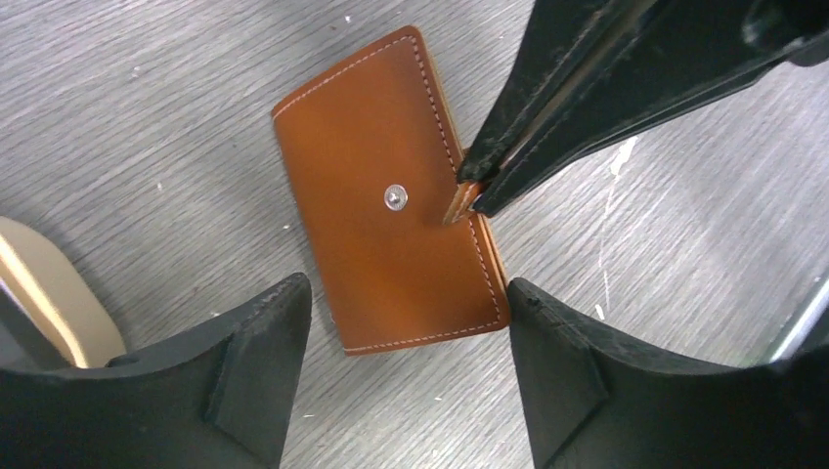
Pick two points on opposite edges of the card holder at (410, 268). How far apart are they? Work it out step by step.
Real size ≈ 10.3 cm
Edge pixels: (339, 64), (434, 341)
Size in pixels = sqrt((434 - 339)^2 + (341 - 64)^2) = 293 px
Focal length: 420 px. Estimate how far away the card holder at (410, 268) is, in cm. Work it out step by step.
Distance from the camera = focal length * real size / size in pixels = 420 * 10.3 / 293 = 14.8 cm
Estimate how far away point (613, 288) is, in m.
0.226
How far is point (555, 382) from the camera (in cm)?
9.9
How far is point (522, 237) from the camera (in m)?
0.213
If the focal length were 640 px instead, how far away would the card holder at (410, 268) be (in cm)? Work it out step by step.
Distance from the camera = focal length * real size / size in pixels = 640 * 10.3 / 293 = 22.5 cm
